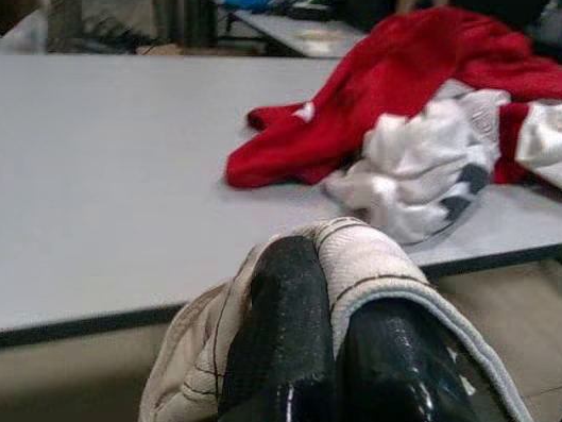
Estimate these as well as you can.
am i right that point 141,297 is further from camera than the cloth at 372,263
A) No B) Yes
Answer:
B) Yes
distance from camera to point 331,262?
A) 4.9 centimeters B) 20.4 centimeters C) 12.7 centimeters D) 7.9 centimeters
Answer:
D) 7.9 centimeters
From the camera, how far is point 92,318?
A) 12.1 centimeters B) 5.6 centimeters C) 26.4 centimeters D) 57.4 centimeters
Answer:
C) 26.4 centimeters
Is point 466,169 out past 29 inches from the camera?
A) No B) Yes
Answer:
A) No
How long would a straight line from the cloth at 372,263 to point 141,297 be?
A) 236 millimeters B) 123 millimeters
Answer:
A) 236 millimeters
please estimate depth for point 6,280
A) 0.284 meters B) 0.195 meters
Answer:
A) 0.284 meters
